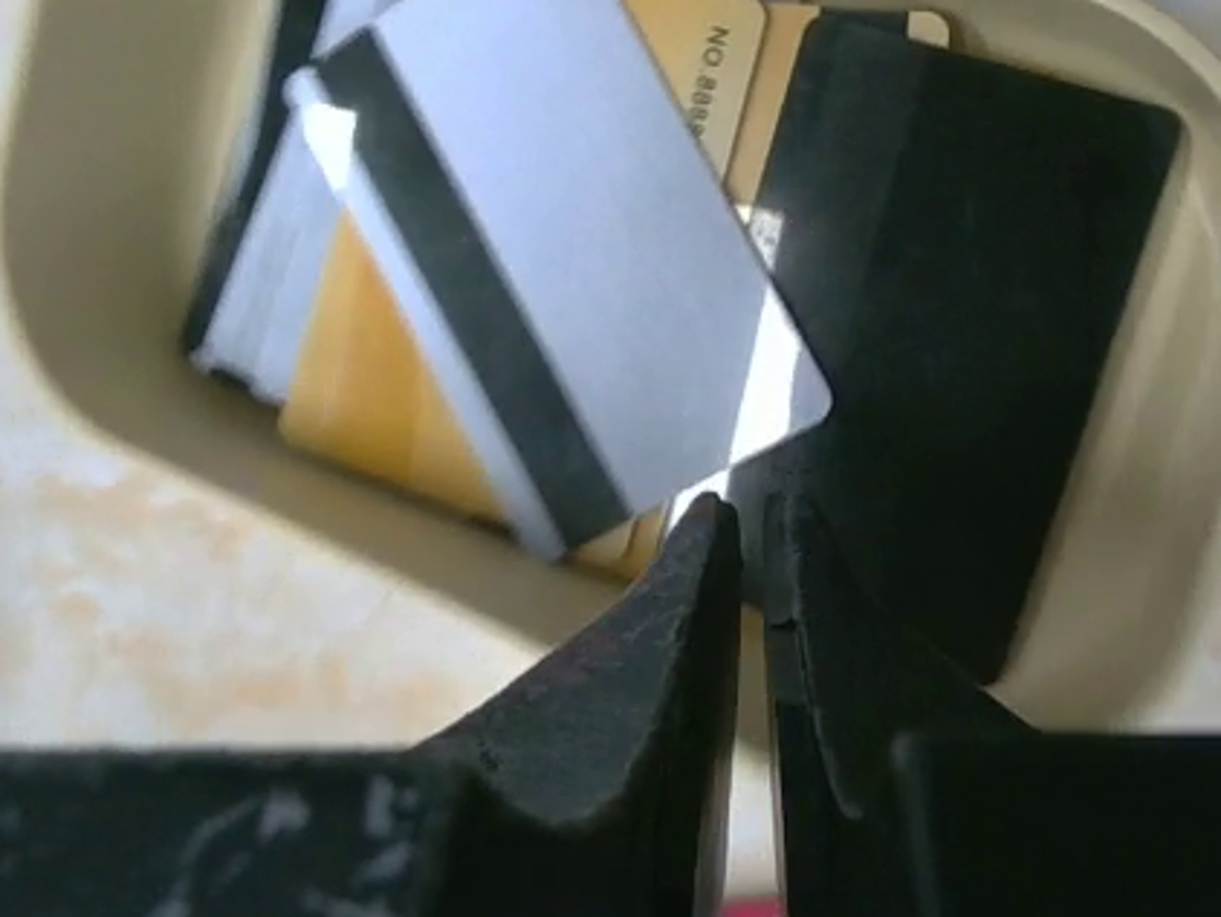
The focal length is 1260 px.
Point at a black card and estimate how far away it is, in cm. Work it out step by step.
Location: (962, 177)
Edge pixels: (786, 299), (1091, 400)
Size in the image = sqrt((1091 - 786)^2 + (400 - 299)^2) = 321 px
True size ≈ 4.5 cm
Distance = focal length * true size / size in the image = 1260 * 4.5 / 321 = 17.7 cm
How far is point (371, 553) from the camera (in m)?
0.175
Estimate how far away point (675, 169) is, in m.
0.181
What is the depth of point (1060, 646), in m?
0.173
